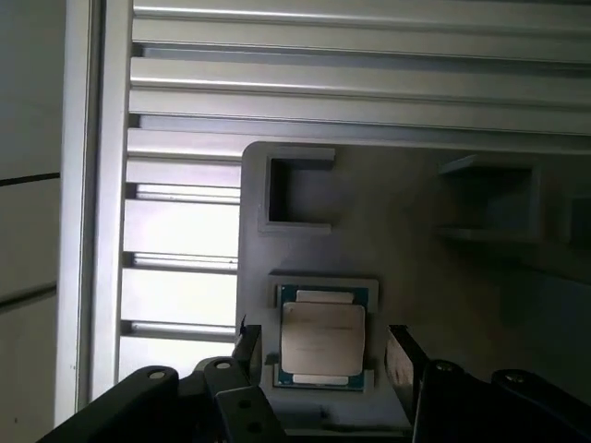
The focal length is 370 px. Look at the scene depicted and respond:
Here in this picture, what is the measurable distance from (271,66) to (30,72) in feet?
3.904

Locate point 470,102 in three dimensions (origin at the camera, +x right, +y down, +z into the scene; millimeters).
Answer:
(97, -69, 203)

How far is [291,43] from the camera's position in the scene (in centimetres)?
20.3

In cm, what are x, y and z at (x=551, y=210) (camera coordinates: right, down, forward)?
(13.9, -0.8, 19.7)

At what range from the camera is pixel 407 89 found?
7.99 inches

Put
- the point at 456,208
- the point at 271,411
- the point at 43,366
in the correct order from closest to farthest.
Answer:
the point at 271,411 → the point at 456,208 → the point at 43,366

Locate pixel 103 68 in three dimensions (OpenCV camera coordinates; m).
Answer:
(-0.111, -0.091, 0.208)

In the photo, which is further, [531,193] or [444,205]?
[444,205]

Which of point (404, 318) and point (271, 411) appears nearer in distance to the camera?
point (271, 411)

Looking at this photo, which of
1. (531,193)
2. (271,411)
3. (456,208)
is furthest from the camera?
(456,208)

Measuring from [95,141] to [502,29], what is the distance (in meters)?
0.239

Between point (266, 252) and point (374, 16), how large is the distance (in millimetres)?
144

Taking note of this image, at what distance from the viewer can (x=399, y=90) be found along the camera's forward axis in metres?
0.203

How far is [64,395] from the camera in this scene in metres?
0.209

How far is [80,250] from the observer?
20.7 cm

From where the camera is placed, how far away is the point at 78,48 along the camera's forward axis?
203mm

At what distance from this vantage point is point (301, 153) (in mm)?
162

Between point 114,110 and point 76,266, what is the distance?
9.1 centimetres

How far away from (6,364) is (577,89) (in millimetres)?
1413

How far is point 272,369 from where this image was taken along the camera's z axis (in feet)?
0.631

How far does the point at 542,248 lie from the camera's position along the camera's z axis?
0.198m

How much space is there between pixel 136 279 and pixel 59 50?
1156mm
